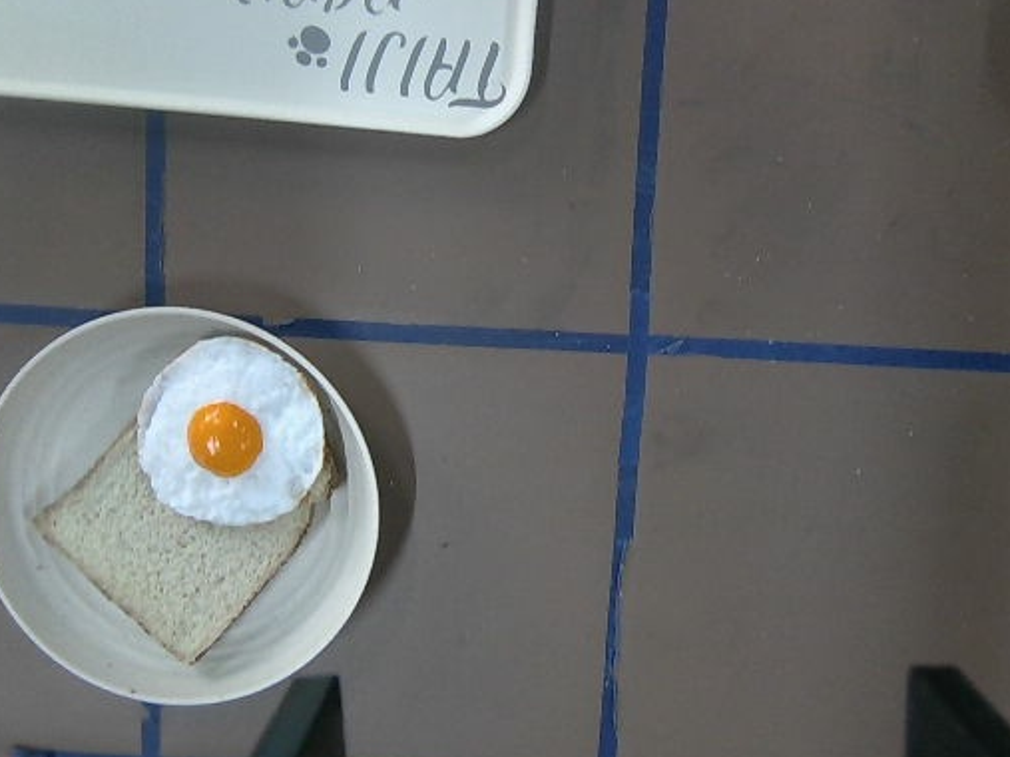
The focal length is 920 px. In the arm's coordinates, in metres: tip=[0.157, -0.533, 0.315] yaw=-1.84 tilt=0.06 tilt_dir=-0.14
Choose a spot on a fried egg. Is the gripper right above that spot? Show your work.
Fried egg: at (230, 415)
Going straight down, the gripper lands at: (580, 447)
Error right in the image ≈ -0.168 m
Error up in the image ≈ 0.022 m
Image right, in the arm's axes = (cos(yaw), sin(yaw)) = (cos(-1.84), sin(-1.84)) = (-0.266, -0.964)
Image up, in the arm's axes = (-sin(yaw), cos(yaw)) = (0.964, -0.266)
Move = error right × image right + error up × image up = -0.168 × (-0.266, -0.964) + 0.022 × (0.964, -0.266) = (0.066, 0.156) m
New position = tip + move = (0.157, -0.533) + (0.066, 0.156) = (0.223, -0.377) m
Distance to move = √(0.066² + 0.156²) = 0.169 m
Lined up (within 0.02 m)? 0.169 ≥ 0.02, so no
